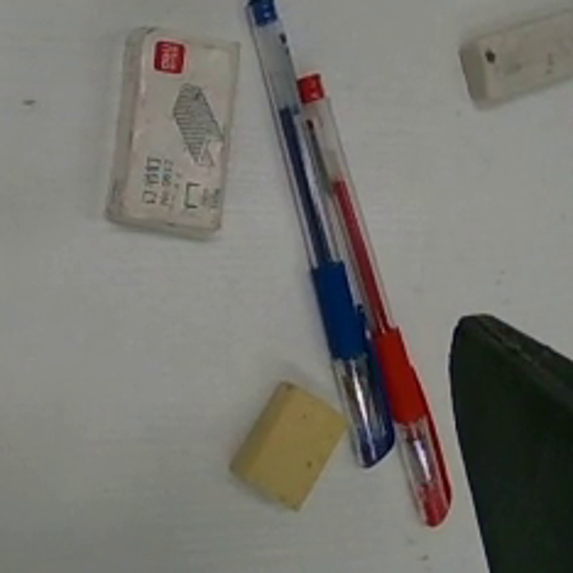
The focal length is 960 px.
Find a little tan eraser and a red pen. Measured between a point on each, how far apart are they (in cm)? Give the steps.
Little tan eraser: at (290, 444), depth ≈ 28.4 cm
Red pen: at (405, 390), depth ≈ 30.2 cm
Offset across the image ≈ 4.0 cm
Depth offset = 30.2 − 28.4 = 1.8 cm
Total distance = √(offset across the image² + depth offset²) = √(4.0² + 1.8²) = 4.4 cm
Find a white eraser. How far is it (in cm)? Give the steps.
Position in the image: (177, 108)
Edge pixels: (163, 228), (184, 38)
Size in the image = √((184 − 163)² + (228 − 38)²) = 191 px
Real size ≈ 5.3 cm
Depth = focal length × real size / size in the image = 960 × 5.3 / 191 = 26.6 cm
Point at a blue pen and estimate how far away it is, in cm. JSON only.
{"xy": [324, 241], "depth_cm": 29.6}
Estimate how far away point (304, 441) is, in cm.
28.5
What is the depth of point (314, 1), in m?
0.299
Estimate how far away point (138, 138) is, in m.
0.264
